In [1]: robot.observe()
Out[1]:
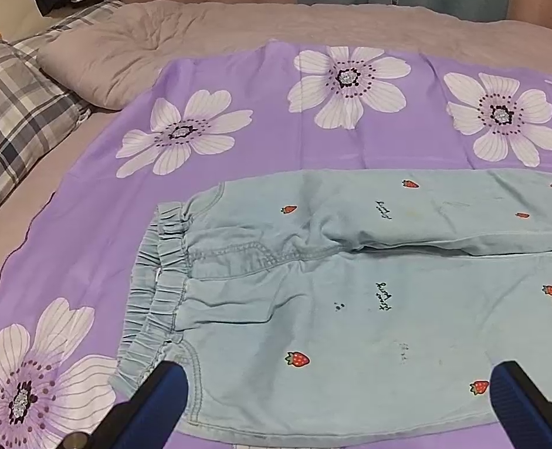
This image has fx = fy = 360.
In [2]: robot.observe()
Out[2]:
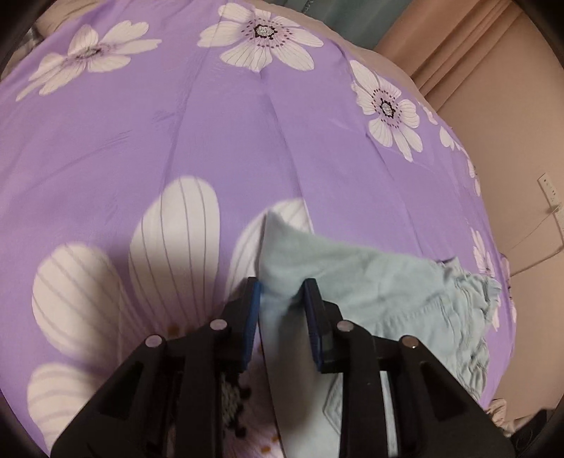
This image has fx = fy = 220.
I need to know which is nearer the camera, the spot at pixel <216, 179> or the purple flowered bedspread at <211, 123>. spot at pixel <216, 179>
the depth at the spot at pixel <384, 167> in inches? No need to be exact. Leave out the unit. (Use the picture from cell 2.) 10
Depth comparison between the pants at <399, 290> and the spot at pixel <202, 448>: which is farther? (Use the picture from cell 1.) pants at <399, 290>
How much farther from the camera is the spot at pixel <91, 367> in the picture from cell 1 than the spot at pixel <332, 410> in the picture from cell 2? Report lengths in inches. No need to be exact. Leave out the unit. 8
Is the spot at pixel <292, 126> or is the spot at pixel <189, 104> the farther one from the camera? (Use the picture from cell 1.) spot at pixel <189, 104>
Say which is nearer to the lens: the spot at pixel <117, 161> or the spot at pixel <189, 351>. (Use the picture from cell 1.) spot at pixel <189, 351>
